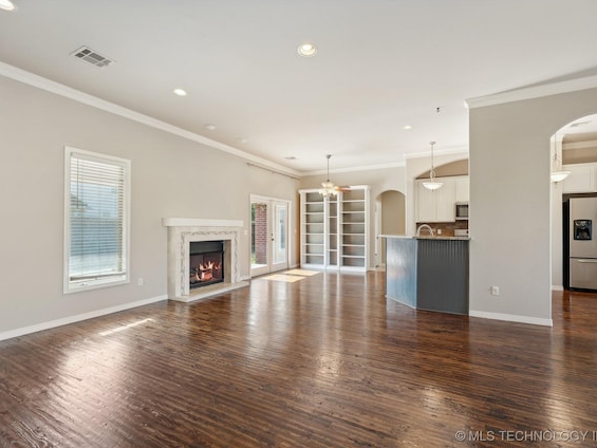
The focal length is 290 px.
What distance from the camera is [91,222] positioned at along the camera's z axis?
445cm

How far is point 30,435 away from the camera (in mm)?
1944

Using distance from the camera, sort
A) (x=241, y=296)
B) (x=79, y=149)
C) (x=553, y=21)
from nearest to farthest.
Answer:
(x=553, y=21) → (x=79, y=149) → (x=241, y=296)

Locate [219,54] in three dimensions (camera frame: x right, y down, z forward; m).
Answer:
(-0.84, -1.82, 3.19)

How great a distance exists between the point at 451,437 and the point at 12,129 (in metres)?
5.30

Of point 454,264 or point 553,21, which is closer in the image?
point 553,21

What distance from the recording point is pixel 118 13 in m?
2.61

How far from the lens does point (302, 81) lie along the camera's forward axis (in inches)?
148

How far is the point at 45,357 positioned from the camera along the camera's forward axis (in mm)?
3074

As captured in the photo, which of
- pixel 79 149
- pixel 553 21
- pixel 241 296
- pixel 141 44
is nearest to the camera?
pixel 553 21

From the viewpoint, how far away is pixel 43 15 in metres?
2.69

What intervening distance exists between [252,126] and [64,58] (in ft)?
8.88

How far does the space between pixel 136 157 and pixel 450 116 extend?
208 inches

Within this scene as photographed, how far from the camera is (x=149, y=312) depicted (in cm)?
468

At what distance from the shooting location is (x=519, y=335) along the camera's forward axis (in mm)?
3394

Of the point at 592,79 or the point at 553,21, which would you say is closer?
the point at 553,21

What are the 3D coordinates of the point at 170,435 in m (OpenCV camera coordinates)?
(-0.80, 1.32, 1.88)

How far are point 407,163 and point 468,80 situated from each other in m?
3.77

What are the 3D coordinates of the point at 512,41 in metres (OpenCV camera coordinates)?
(2.14, -1.82, 2.84)

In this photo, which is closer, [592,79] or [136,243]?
[592,79]

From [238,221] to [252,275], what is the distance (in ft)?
5.83

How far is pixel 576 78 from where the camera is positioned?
11.5 ft

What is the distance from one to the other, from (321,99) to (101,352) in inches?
162
